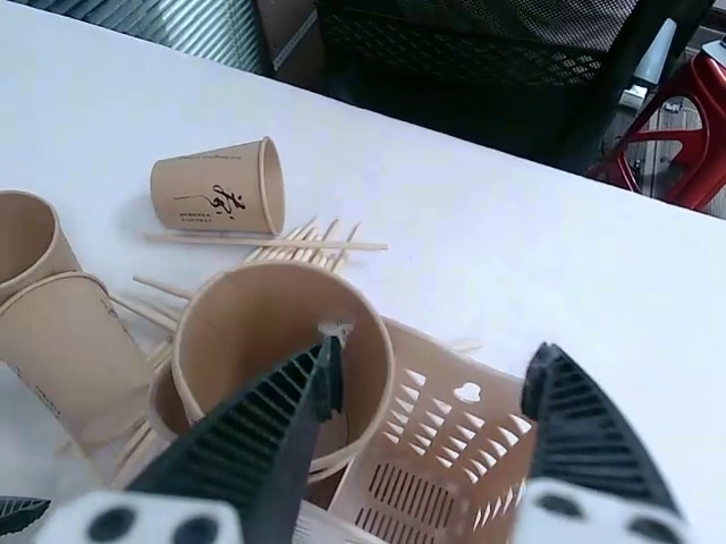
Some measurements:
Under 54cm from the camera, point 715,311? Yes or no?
Yes
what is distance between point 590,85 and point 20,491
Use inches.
It comes to 26.9in.
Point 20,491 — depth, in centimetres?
The depth is 31.9cm.
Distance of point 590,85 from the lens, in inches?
Point 590,85 sits about 24.7in away.
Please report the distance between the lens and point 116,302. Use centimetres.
Close to 38.9cm.
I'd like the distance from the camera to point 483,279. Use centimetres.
Estimated at 39.0cm.
